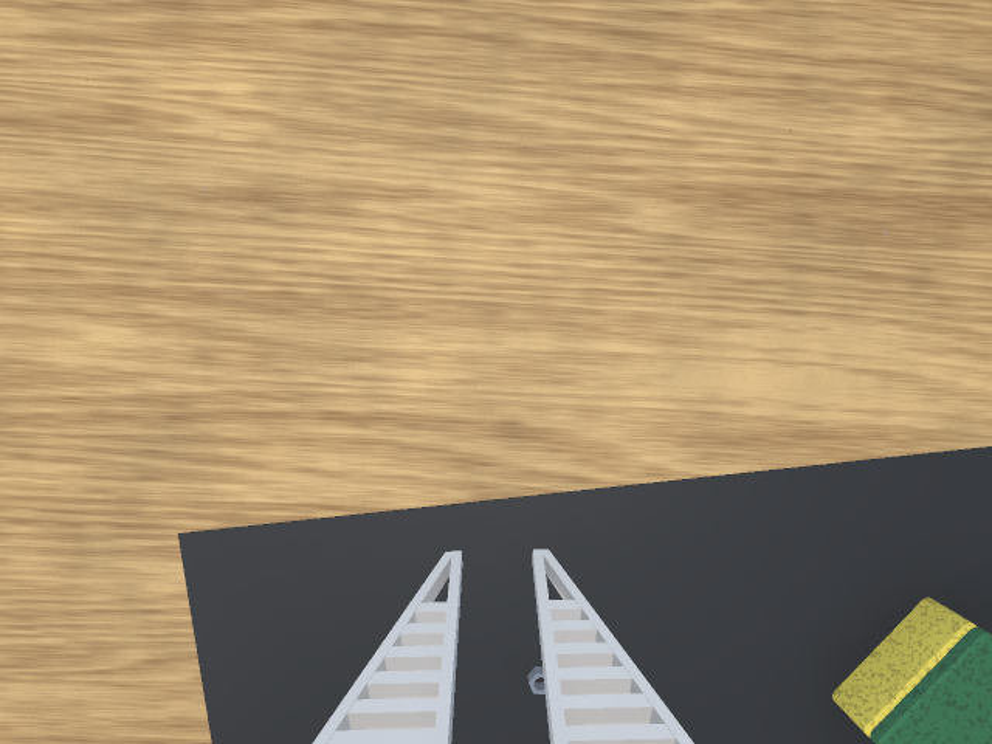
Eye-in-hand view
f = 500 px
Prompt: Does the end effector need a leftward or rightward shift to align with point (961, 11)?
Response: right

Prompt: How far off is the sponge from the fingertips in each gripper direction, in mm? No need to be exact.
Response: 179 mm to the right / 108 mm down / 36 mm forward

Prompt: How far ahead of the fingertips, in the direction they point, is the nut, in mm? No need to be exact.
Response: 49 mm

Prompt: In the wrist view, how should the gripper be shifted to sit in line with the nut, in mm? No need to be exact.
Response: 17 mm to the right / 122 mm down

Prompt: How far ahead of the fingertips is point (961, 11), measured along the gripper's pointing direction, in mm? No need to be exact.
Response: 156 mm

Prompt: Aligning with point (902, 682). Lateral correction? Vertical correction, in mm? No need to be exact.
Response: 175 mm to the right / 114 mm down

